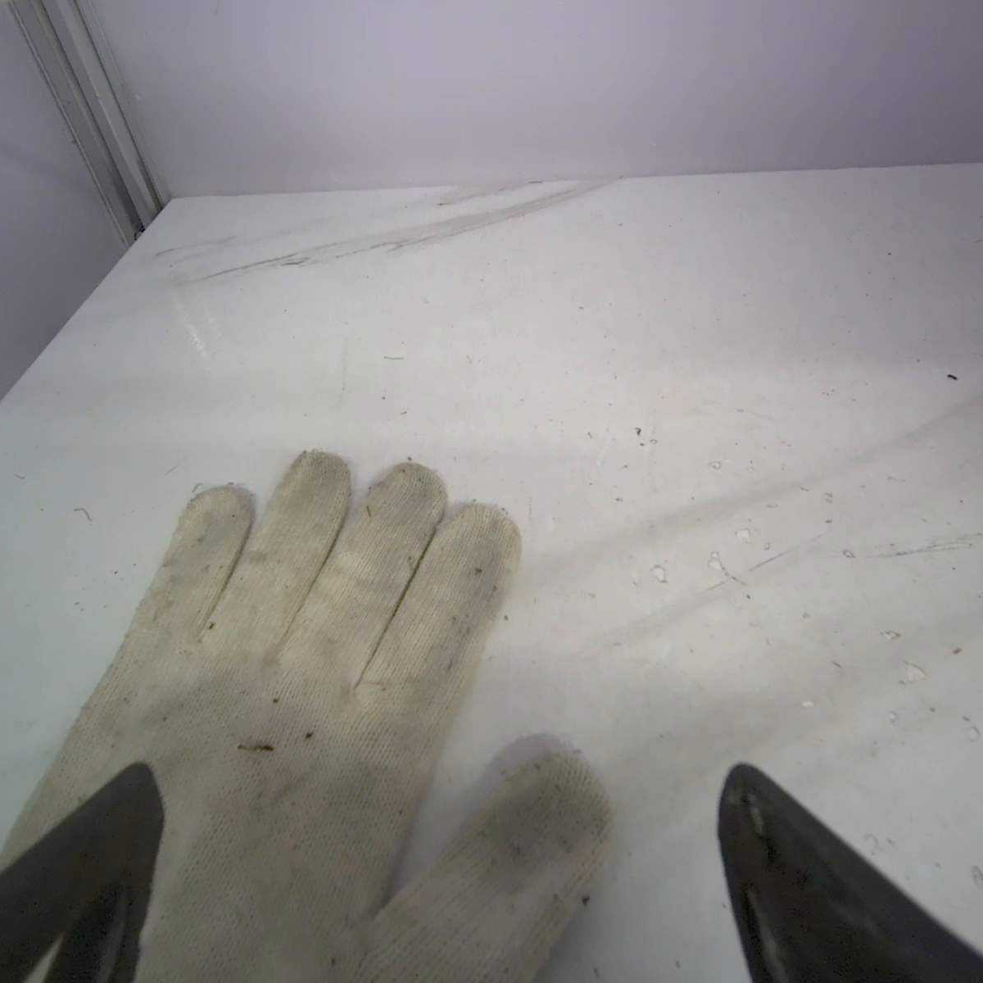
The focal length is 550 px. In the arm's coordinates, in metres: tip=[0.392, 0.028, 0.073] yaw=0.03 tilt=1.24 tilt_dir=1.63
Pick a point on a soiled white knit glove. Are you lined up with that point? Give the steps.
Soiled white knit glove: at (282, 687)
Going straight down, the gripper lands at: (460, 870)
Gap right in the picture ≈ -0.051 m
Gap up in the picture ≈ 0.044 m
Picture right, in the arm's axes = (cos(yaw), sin(yaw)) = (cos(0.03), sin(0.03)) = (1.000, 0.030)
Picture up, in the arm's axes = (-sin(yaw), cos(yaw)) = (-0.030, 1.000)
Move = gap right × picture right + gap up × picture up = -0.051 × (1.000, 0.030) + 0.044 × (-0.030, 1.000) = (-0.052, 0.042) m
Target = tip + move = (0.392, 0.028) + (-0.052, 0.042) = (0.340, 0.070) m
Distance to move = √((-0.052)² + 0.042²) = 0.067 m
Lined up (within 0.02 m)? 0.067 ≥ 0.02, so no
